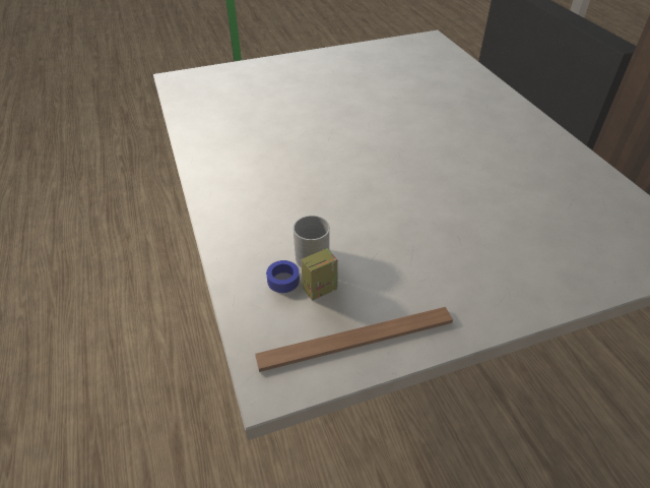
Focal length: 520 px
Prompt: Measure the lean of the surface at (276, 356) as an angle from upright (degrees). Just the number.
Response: 90

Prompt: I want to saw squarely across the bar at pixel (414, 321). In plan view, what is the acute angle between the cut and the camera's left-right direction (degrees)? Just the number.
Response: 74

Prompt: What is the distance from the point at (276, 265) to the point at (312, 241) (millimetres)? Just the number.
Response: 69

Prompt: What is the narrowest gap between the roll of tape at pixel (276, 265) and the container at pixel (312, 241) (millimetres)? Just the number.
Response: 12

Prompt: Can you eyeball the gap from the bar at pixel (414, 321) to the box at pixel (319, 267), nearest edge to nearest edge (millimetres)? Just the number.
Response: 69

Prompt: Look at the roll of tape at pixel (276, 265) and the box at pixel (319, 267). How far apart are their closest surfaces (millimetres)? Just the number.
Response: 9

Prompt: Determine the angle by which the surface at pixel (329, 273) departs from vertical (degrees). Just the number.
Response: 0

